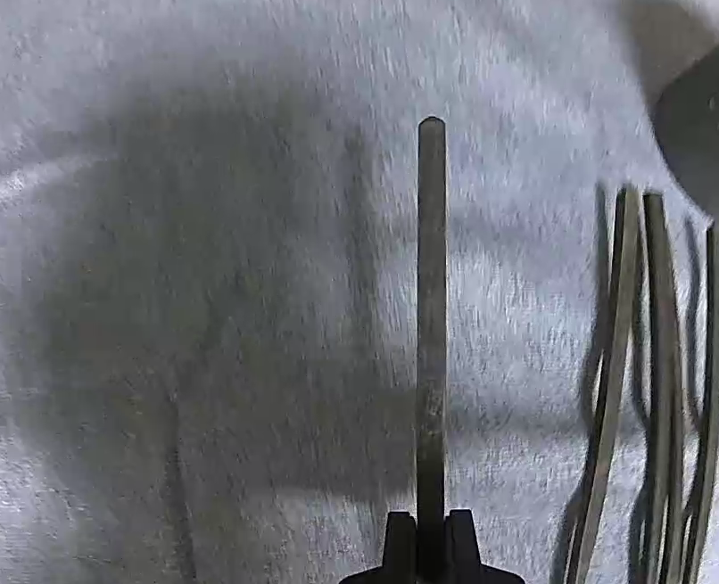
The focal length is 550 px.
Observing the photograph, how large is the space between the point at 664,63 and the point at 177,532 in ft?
0.83

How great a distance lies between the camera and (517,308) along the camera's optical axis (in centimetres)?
16.1

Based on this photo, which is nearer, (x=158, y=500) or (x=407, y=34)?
(x=158, y=500)

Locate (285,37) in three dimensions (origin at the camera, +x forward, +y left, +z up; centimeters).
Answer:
(17.0, 2.6, 8.6)

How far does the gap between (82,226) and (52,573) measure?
0.329ft

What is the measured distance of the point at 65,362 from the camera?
138 mm

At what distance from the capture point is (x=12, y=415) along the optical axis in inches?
5.21

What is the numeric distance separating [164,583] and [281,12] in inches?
7.20

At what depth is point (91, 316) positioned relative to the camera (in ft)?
0.47

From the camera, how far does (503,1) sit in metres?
0.19

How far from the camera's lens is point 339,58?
171 mm

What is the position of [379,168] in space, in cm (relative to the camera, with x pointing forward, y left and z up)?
(16.4, -0.6, 3.8)

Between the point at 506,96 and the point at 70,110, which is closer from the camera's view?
the point at 70,110

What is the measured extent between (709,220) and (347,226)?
0.14 meters

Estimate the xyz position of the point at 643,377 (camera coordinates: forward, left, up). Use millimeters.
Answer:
(163, -94, -26)

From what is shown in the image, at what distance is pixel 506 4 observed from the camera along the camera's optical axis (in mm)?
188

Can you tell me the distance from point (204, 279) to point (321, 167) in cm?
4.7

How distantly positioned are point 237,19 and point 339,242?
0.09 meters

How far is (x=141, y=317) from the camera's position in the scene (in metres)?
0.14

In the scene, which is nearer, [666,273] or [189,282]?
[189,282]

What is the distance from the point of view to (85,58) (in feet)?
0.52
